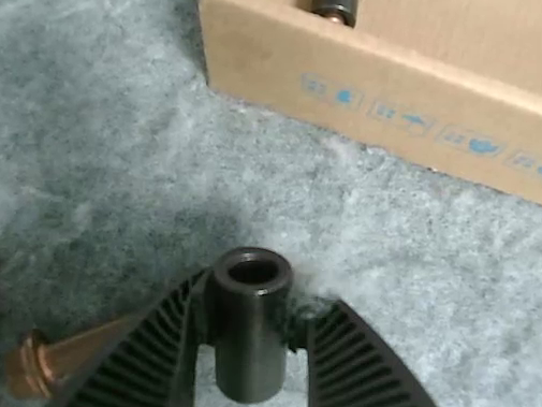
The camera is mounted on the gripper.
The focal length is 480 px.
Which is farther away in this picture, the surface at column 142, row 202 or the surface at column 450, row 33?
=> the surface at column 450, row 33
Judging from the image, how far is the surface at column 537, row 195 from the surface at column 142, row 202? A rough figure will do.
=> around 5 in
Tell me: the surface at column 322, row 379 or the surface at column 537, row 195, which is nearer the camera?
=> the surface at column 322, row 379
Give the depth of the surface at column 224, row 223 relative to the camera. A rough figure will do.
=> around 6 in
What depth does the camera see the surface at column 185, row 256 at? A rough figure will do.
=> around 6 in
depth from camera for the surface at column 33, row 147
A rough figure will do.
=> around 6 in
